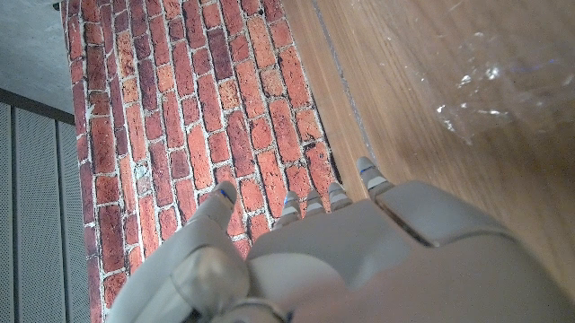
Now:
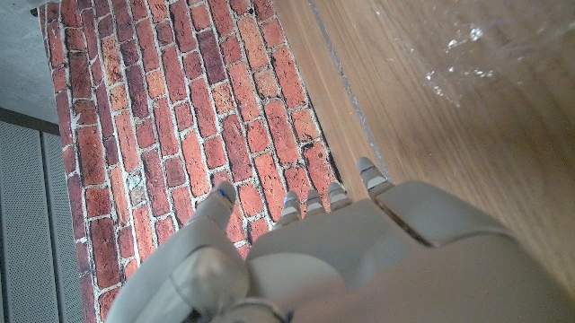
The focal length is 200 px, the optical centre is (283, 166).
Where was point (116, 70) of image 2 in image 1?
[129, 64]
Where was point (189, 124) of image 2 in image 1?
[195, 118]
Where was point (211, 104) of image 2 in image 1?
[217, 100]
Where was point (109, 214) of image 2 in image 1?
[116, 202]
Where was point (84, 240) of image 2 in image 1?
[92, 224]
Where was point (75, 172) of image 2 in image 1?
[87, 160]
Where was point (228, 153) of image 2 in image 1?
[232, 149]
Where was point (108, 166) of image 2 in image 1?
[118, 155]
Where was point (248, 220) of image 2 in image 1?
[248, 214]
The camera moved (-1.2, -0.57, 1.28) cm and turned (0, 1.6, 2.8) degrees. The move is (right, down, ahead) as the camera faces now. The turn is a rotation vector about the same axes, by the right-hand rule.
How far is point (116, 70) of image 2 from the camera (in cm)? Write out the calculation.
Same point in image 1: (129, 64)
Lens distortion: small, but non-square pixels can throw off triangulation
Depth ≈ 68.7 cm
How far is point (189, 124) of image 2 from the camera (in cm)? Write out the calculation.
Same point in image 1: (195, 118)
Lens distortion: small
Without the rotation = (195, 118) rotated by (0, -1.6, -2.8) degrees = (186, 122)
Disparity in x = 186 − 189 = -3 px, too small to triangulate
Depth ≈ 61.7 cm
